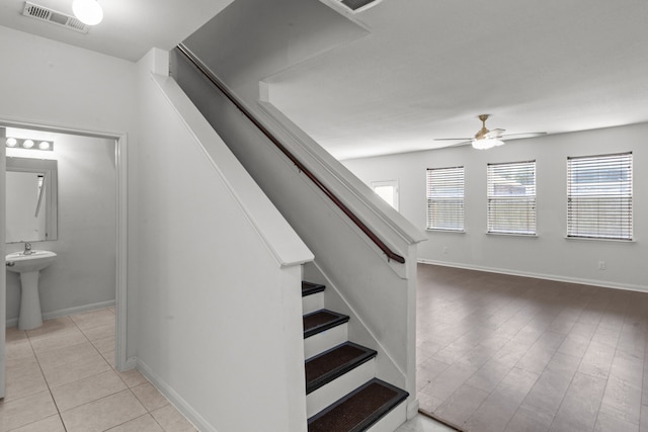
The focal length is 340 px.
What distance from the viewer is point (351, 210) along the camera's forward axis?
2.55 metres

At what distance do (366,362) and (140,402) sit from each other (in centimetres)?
162

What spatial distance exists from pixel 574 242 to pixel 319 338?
5.53 m

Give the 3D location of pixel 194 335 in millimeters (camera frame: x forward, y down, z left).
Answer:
(2137, 750, 810)

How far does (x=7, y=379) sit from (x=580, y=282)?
7.56 meters

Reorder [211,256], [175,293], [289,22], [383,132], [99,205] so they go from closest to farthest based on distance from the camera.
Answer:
1. [211,256]
2. [175,293]
3. [289,22]
4. [99,205]
5. [383,132]

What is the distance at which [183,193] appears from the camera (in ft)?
7.31

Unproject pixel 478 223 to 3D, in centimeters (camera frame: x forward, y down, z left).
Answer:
(702, 15, -318)

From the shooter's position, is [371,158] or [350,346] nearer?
[350,346]

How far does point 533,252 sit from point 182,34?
6.53 m

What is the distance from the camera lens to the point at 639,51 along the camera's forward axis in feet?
9.07

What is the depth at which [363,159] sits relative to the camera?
9180mm

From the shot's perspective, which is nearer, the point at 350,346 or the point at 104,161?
the point at 350,346

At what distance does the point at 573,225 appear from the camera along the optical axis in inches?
231

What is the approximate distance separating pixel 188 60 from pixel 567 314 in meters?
5.63

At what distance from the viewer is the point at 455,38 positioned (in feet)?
8.59

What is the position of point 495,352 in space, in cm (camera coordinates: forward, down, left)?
(322, 129, -162)

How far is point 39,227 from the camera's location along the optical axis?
4.07 meters

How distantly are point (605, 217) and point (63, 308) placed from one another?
8050 millimetres

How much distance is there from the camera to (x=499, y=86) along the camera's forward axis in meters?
3.61

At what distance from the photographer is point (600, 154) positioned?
5.54m

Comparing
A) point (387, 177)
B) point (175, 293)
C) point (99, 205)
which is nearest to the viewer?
point (175, 293)

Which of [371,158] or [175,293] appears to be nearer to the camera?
[175,293]
